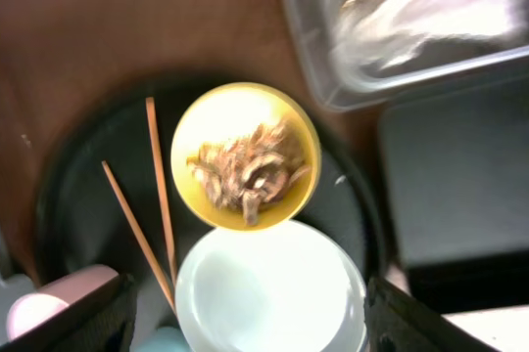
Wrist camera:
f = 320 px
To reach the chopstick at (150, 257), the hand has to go left.
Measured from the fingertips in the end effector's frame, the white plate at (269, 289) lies 2.0 centimeters to the right, 16.6 centimeters down and 17.1 centimeters forward.
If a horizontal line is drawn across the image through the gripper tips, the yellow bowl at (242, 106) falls above it.
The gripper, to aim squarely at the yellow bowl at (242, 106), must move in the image up.
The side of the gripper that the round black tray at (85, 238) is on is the left.
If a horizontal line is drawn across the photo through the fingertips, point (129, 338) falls below it.
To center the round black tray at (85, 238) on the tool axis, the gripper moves 18.2 centimeters to the left and 13.7 centimeters down.
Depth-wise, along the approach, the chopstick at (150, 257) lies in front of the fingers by 19.6 centimeters.
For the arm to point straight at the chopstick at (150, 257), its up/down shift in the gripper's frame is 14.7 centimeters down.
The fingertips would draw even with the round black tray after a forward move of 21.5 centimeters.
